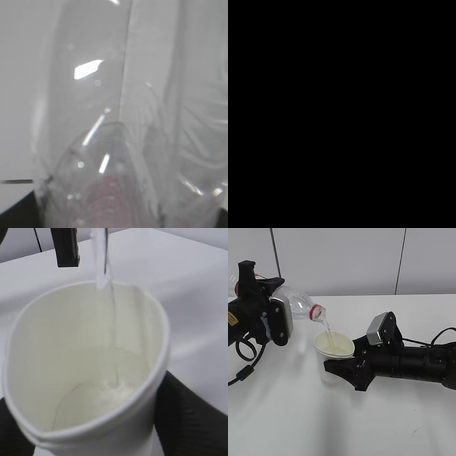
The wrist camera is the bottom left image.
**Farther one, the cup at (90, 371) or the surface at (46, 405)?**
Farther: the cup at (90, 371)

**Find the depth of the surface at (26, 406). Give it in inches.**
3.5in.

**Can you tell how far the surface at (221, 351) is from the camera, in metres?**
Looks like 0.272m.

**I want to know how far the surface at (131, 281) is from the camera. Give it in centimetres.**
Depth: 45.1cm.

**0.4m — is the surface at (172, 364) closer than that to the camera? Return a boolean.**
True

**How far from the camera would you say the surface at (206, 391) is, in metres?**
Maybe 0.231m.

